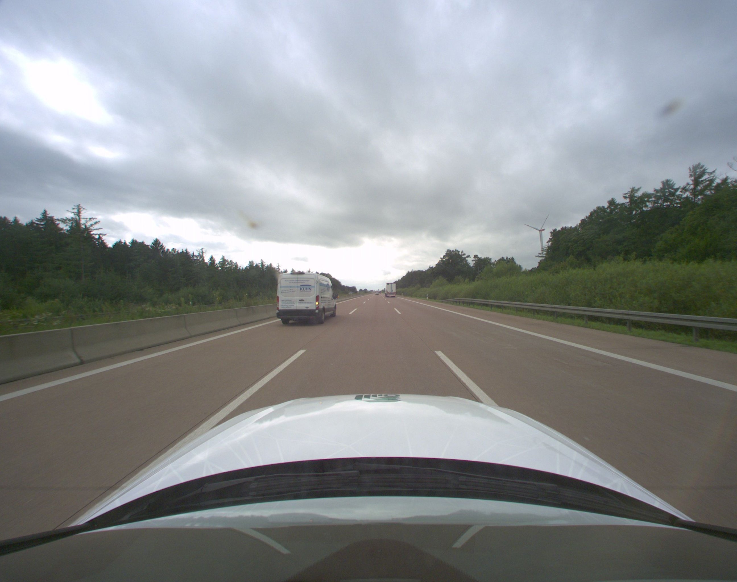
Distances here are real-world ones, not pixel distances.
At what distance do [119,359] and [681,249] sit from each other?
5896cm

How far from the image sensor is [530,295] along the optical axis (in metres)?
21.9

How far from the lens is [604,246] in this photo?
75.1 m

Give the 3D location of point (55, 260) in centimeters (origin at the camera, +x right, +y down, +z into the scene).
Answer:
(-8947, -813, 7755)

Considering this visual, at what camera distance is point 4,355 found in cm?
496

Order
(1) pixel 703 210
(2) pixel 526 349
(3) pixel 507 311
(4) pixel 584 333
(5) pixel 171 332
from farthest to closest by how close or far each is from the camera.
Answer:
(1) pixel 703 210 → (3) pixel 507 311 → (4) pixel 584 333 → (5) pixel 171 332 → (2) pixel 526 349

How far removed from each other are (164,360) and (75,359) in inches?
65.4

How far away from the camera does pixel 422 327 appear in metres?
11.5

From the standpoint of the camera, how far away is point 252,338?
9.45 m

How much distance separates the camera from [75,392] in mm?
4292

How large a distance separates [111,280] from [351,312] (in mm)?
51358

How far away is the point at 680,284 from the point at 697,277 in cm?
58

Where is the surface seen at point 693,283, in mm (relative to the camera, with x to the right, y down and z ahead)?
(13315, -260, 11463)

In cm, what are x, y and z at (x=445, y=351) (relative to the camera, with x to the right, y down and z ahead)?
(182, 155, 697)

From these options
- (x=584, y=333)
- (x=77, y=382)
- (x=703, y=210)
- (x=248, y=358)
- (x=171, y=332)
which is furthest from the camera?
(x=703, y=210)

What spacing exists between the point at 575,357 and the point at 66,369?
1089cm

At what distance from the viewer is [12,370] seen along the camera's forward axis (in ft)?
16.3

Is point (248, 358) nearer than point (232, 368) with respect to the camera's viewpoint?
No

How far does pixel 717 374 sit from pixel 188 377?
31.0ft

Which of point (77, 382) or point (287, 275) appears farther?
point (287, 275)

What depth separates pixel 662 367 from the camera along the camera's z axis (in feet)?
17.4

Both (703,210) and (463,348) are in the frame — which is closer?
(463,348)

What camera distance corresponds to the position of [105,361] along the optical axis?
6479 mm
